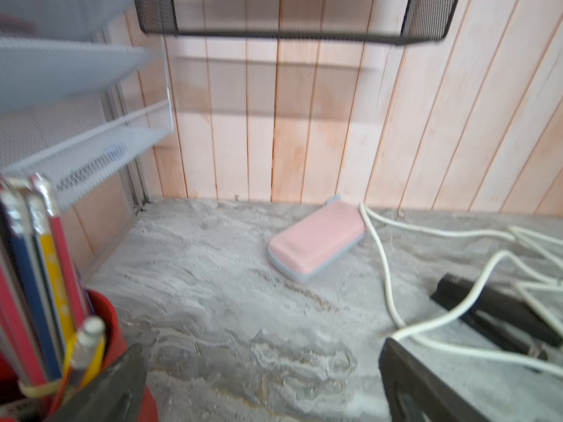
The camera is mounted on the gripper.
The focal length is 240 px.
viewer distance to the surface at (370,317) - 27.6 cm
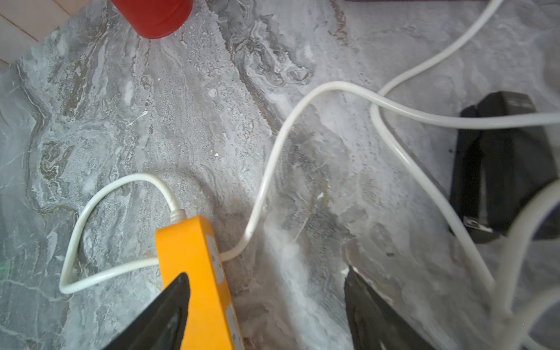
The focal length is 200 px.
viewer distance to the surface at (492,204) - 13.2 cm
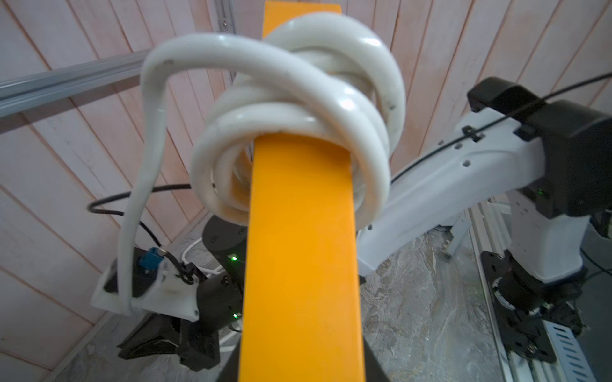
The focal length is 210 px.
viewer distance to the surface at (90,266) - 40.7 cm
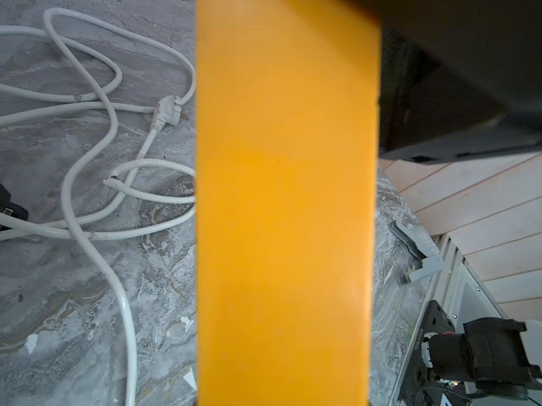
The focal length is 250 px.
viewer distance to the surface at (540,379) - 27.3 cm
